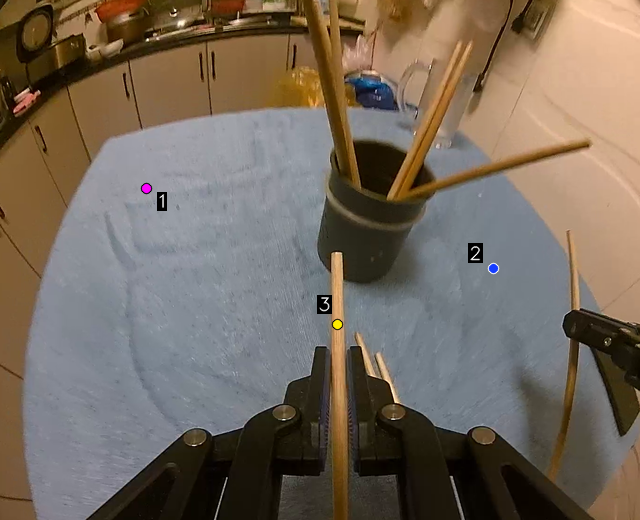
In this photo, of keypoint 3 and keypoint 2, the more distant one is keypoint 2.
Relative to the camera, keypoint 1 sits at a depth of 30.8 cm.
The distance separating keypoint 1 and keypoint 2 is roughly 42.3 cm.
